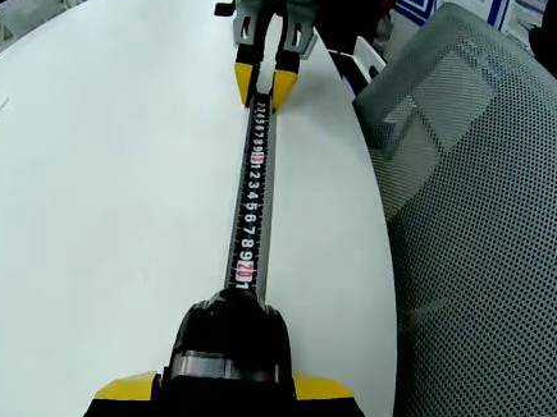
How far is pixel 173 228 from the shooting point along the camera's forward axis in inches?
7.34

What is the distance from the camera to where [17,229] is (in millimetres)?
159

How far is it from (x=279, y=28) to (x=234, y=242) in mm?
491

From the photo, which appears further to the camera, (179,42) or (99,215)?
(179,42)

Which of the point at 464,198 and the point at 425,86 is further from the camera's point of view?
the point at 425,86

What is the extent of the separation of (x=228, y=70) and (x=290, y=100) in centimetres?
10.2

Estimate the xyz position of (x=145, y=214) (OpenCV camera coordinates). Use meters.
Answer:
(-0.101, 0.003, 0.189)

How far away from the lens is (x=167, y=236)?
18.2 cm

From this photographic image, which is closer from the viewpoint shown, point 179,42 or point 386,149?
point 386,149

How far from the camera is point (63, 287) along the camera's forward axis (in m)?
0.14

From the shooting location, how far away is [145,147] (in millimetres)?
230

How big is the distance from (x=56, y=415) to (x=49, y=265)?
0.377ft

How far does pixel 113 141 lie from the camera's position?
231 millimetres

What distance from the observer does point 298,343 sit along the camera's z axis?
0.510 feet

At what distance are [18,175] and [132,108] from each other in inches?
6.06

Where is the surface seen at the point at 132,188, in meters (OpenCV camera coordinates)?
(-0.119, -0.019, 0.202)

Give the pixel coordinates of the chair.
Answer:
(508, 212)

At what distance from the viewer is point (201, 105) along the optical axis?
0.28 m
